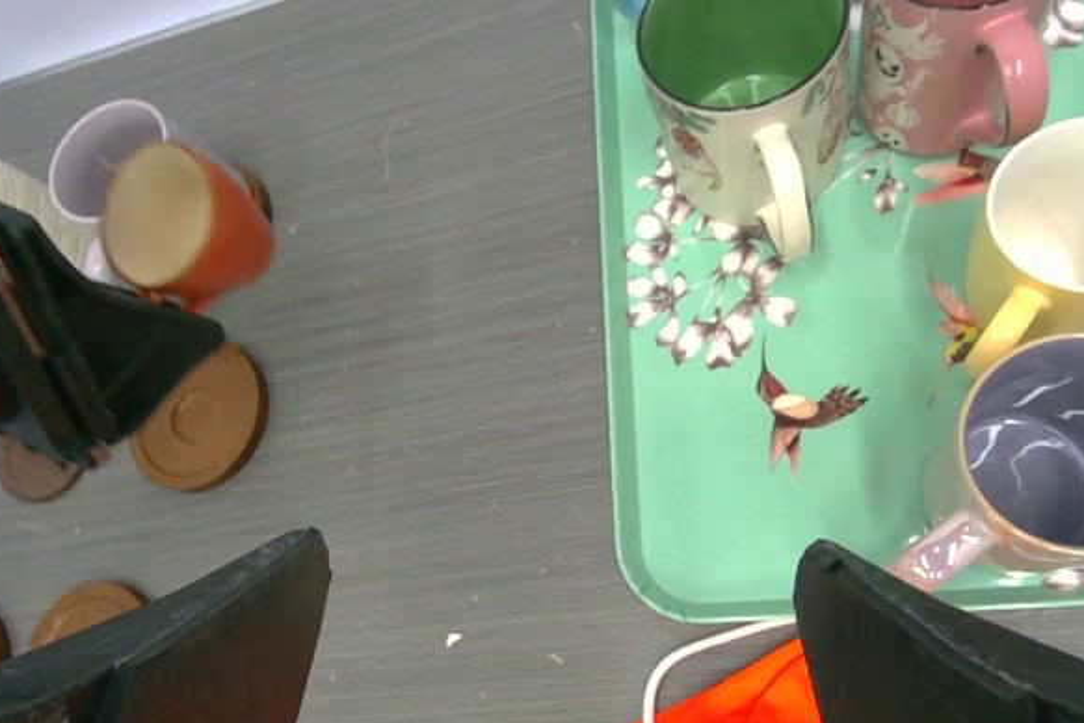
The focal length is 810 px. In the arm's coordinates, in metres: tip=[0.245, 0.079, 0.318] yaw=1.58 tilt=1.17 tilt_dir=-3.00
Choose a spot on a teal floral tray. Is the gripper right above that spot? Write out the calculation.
Teal floral tray: pixel (724, 539)
Where the gripper would land: (730, 641)
Error right in the image: about 0.000 m
Error up in the image: about 0.055 m
Image right, in the arm's axes = (cos(yaw), sin(yaw)) = (cos(1.58), sin(1.58)) = (-0.009, 1.000)
Image up, in the arm's axes = (-sin(yaw), cos(yaw)) = (-1.000, -0.009)
Move = error right * image right + error up * image up = 0.000 * (-0.009, 1.000) + 0.055 * (-1.000, -0.009) = (-0.055, 0.000) m
Goal = tip + move = (0.245, 0.079) + (-0.055, 0.000) = (0.190, 0.079) m
Distance to move = sqrt((-0.055)^2 + 0.000^2) = 0.055 m
Lined up (within 0.02 m)? 0.055 >= 0.02, so no
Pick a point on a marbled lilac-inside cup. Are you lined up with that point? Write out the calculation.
Marbled lilac-inside cup: pixel (1077, 456)
Where the gripper would land: (730, 641)
Error right in the image: about 0.175 m
Error up in the image: about 0.085 m
Image right, in the arm's axes = (cos(yaw), sin(yaw)) = (cos(1.58), sin(1.58)) = (-0.009, 1.000)
Image up, in the arm's axes = (-sin(yaw), cos(yaw)) = (-1.000, -0.009)
Move = error right * image right + error up * image up = 0.175 * (-0.009, 1.000) + 0.085 * (-1.000, -0.009) = (-0.087, 0.174) m
Goal = tip + move = (0.245, 0.079) + (-0.087, 0.174) = (0.158, 0.253) m
Distance to move = sqrt((-0.087)^2 + 0.174^2) = 0.195 m
Lined up (within 0.02 m)? 0.195 >= 0.02, so no
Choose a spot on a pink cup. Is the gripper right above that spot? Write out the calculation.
Pink cup: pixel (936, 67)
Where the gripper would land: (730, 641)
Error right in the image: about 0.122 m
Error up in the image: about 0.263 m
Image right, in the arm's axes = (cos(yaw), sin(yaw)) = (cos(1.58), sin(1.58)) = (-0.009, 1.000)
Image up, in the arm's axes = (-sin(yaw), cos(yaw)) = (-1.000, -0.009)
Move = error right * image right + error up * image up = 0.122 * (-0.009, 1.000) + 0.263 * (-1.000, -0.009) = (-0.264, 0.120) m
Goal = tip + move = (0.245, 0.079) + (-0.264, 0.120) = (-0.019, 0.199) m
Distance to move = sqrt((-0.264)^2 + 0.120^2) = 0.290 m
Lined up (within 0.02 m)? 0.290 >= 0.02, so no
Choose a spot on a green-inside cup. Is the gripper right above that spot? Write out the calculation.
Green-inside cup: pixel (742, 77)
Where the gripper would land: (730, 641)
Error right in the image: about 0.029 m
Error up in the image: about 0.321 m
Image right, in the arm's axes = (cos(yaw), sin(yaw)) = (cos(1.58), sin(1.58)) = (-0.009, 1.000)
Image up, in the arm's axes = (-sin(yaw), cos(yaw)) = (-1.000, -0.009)
Move = error right * image right + error up * image up = 0.029 * (-0.009, 1.000) + 0.321 * (-1.000, -0.009) = (-0.321, 0.026) m
Goal = tip + move = (0.245, 0.079) + (-0.321, 0.026) = (-0.076, 0.105) m
Distance to move = sqrt((-0.321)^2 + 0.026^2) = 0.322 m
Lined up (within 0.02 m)? 0.322 >= 0.02, so no
